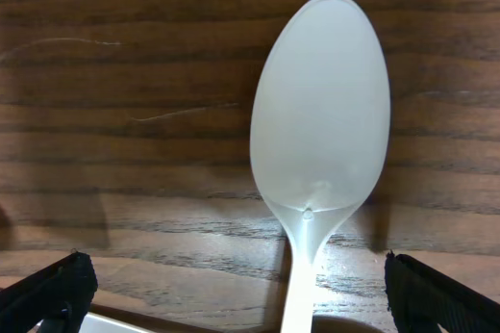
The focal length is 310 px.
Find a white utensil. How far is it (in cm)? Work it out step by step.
Location: (320, 124)
Opposite edges: (251, 160), (382, 167)
Size in pixels = sqrt((382 - 251)^2 + (167 - 160)^2) = 131 px
Physical size: about 3.9 cm
Depth = focal length * physical size / size in pixels = 310 * 3.9 / 131 = 9.2 cm
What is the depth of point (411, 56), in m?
0.09
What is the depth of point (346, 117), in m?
0.09
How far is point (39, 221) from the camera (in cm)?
10.5
